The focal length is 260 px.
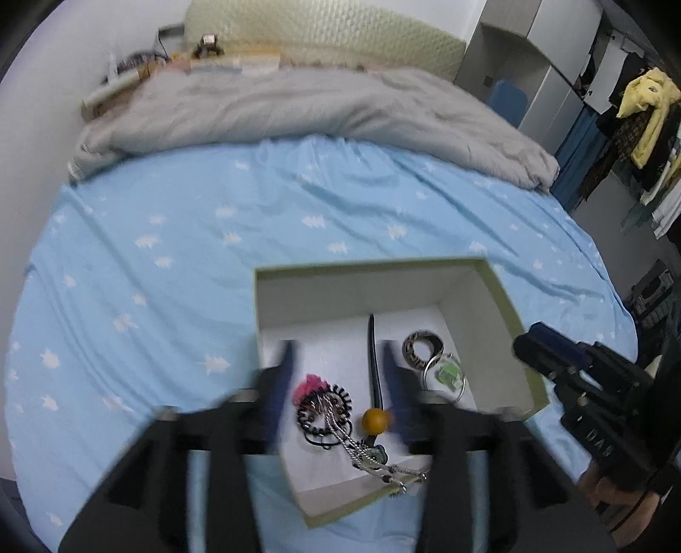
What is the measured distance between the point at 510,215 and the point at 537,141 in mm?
1631

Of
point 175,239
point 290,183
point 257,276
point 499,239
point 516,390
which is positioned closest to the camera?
point 257,276

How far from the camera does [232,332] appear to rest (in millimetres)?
254

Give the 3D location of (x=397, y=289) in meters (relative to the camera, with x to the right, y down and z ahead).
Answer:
(0.061, 0.009, 0.260)

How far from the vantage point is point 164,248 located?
29.3cm

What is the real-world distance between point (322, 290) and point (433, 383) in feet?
0.563

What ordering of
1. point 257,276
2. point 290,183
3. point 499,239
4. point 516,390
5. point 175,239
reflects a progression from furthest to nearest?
1. point 499,239
2. point 290,183
3. point 175,239
4. point 516,390
5. point 257,276

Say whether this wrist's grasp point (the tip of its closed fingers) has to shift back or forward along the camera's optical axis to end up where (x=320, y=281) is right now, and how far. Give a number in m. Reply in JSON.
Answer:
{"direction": "forward", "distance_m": 0.082}

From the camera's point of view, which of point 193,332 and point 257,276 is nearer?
point 257,276

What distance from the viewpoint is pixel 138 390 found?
0.616ft

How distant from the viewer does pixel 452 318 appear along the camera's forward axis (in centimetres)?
30.8

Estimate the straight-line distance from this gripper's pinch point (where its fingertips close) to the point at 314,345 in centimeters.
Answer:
14.3

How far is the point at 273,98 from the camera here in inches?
18.24

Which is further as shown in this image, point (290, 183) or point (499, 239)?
point (499, 239)

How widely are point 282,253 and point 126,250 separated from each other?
0.225 m

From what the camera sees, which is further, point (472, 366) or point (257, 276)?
point (472, 366)

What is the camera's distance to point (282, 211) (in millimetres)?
367

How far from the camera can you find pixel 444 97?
823mm

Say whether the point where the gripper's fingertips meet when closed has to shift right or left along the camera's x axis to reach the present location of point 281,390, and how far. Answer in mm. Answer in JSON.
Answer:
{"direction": "left", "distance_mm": 21}

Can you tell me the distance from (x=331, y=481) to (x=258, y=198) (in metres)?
0.381

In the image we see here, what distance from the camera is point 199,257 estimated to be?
0.296 meters

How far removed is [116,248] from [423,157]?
66.3 centimetres

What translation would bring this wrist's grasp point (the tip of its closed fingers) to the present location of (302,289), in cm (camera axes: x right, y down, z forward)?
(-2.8, -2.7, 8.4)

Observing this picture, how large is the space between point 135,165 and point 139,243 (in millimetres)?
245

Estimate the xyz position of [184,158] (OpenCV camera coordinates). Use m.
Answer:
(-0.296, -0.236, 0.405)

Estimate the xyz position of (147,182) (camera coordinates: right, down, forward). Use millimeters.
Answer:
(-344, -177, 355)

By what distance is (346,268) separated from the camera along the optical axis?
208 millimetres
